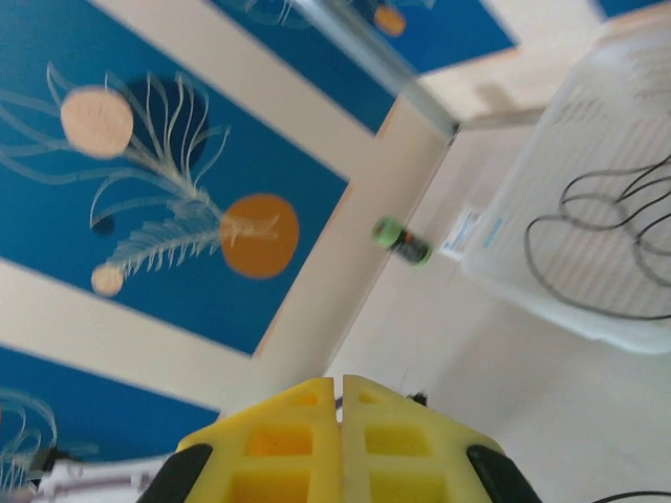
* **the spot at pixel (526, 243) distance from viewpoint:** 551 mm.
* **measured depth of the spot at pixel (293, 275):** 836 mm.
* **Distance (the spot at pixel (556, 337), the spot at pixel (526, 243)):** 127 mm.
* **shallower of the spot at pixel (588, 41) and the spot at pixel (461, 108):** The spot at pixel (588, 41).
* **camera range gap the spot at pixel (439, 46) over the spot at pixel (556, 337):** 208 mm.
* **distance camera to the spot at pixel (157, 233):** 715 mm.
* **the spot at pixel (588, 41)–the spot at pixel (439, 46) distance:** 240 mm.
